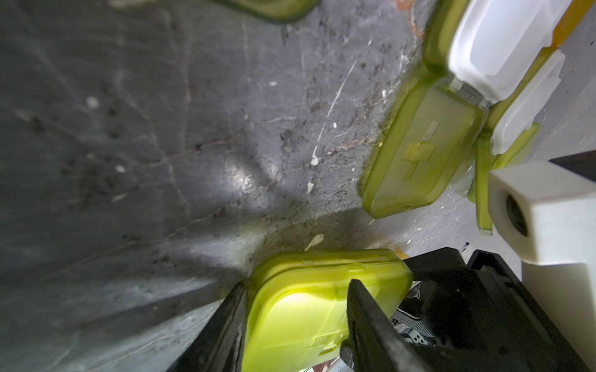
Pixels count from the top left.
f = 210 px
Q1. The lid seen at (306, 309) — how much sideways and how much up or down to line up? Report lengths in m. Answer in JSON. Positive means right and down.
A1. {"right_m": 0.004, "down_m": 0.004}

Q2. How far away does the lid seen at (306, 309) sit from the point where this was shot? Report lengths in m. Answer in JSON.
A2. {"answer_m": 0.094}

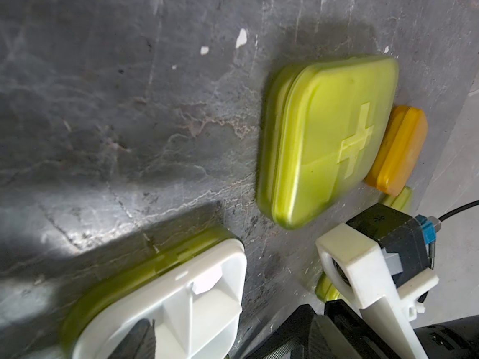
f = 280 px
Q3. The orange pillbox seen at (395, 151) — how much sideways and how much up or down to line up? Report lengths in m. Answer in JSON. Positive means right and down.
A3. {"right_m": 0.134, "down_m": -0.002}

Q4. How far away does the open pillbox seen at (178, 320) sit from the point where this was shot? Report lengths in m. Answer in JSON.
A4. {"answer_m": 0.097}

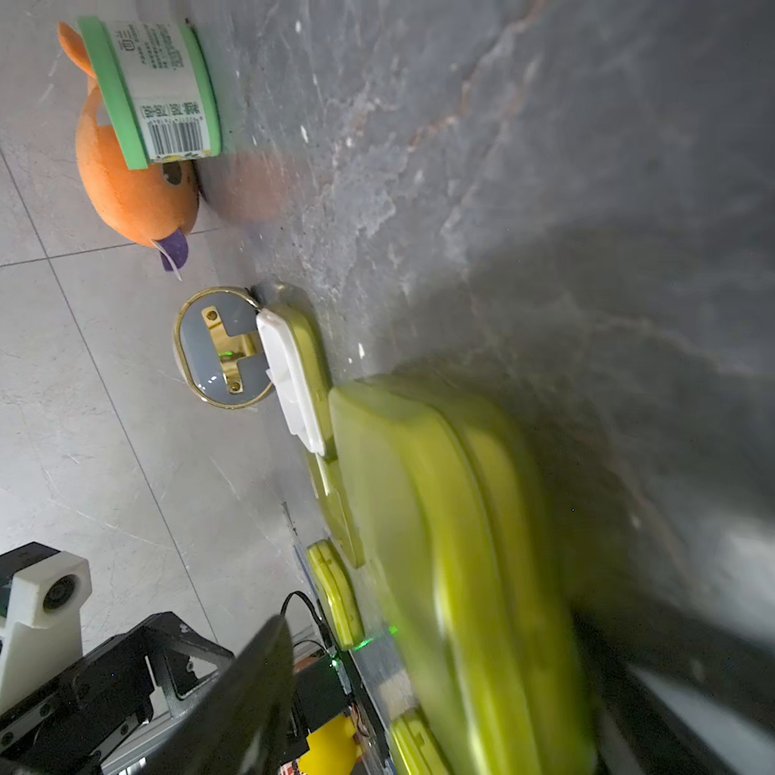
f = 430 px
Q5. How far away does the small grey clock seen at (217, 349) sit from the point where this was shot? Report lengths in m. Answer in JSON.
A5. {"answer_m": 0.301}

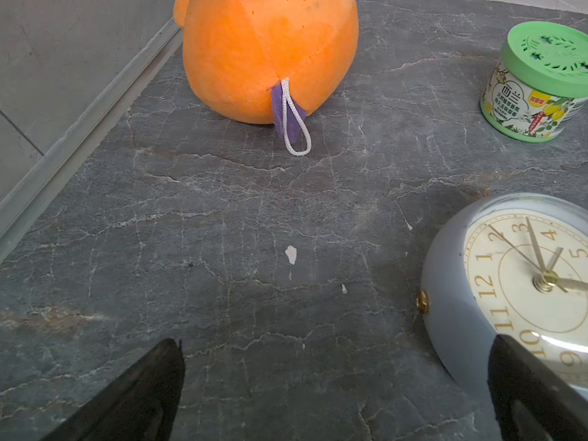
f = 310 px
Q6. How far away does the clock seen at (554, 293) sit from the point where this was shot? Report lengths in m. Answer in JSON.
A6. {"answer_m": 0.113}

